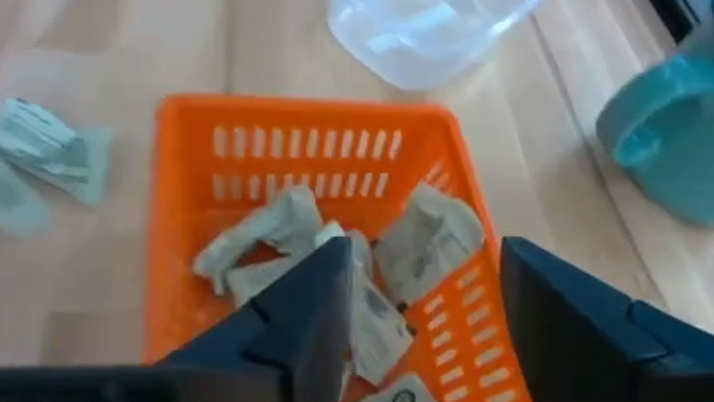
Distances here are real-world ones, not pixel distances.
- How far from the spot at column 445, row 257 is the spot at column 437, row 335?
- As the crow flies, the spot at column 437, row 335 to the spot at column 445, row 257 is 3.4 centimetres.
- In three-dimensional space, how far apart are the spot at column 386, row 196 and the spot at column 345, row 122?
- The straight-line distance between the spot at column 386, row 196 and the spot at column 345, row 122 is 4.9 centimetres.
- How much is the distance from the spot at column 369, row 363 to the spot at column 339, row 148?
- The distance of the spot at column 369, row 363 from the spot at column 339, row 148 is about 8.3 centimetres.
